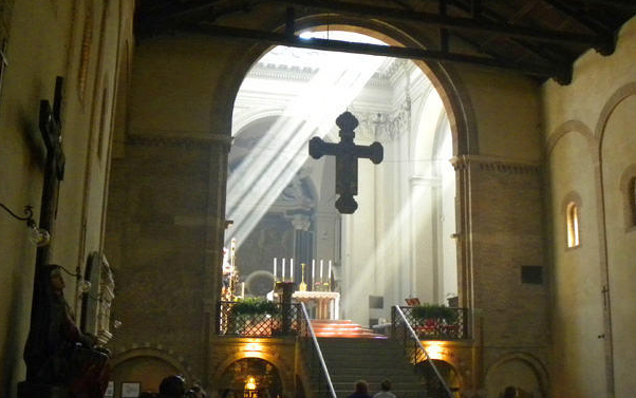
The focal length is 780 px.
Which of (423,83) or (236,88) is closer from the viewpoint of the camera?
(236,88)

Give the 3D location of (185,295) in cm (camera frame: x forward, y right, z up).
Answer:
(1804, -307, -223)

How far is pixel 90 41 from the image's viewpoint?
10001 millimetres

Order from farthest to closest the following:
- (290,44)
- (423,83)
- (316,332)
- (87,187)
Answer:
(423,83), (316,332), (290,44), (87,187)

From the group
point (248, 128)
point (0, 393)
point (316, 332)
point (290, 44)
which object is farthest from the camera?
point (248, 128)

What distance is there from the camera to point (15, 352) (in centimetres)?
672

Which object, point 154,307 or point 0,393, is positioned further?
point 154,307

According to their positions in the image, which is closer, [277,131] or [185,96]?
[185,96]

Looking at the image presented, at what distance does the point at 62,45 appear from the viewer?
320 inches

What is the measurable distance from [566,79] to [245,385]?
36.8 feet

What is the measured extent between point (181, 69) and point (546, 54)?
30.5 ft

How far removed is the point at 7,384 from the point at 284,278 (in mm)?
25520

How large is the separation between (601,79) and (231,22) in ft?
30.1

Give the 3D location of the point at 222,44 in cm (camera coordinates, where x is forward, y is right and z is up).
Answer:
(1967, -239, 387)

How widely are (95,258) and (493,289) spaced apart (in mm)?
11268

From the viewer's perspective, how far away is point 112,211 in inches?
719

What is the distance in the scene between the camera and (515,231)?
66.9 ft

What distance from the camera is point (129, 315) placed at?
1773 cm

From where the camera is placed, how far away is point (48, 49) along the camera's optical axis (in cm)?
725

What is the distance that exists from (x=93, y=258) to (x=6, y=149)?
6.29 metres

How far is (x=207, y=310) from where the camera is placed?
18.0 meters

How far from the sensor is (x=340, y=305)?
29545mm

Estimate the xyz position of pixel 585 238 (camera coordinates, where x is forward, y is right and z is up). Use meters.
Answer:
(18.62, 6.50, -0.95)
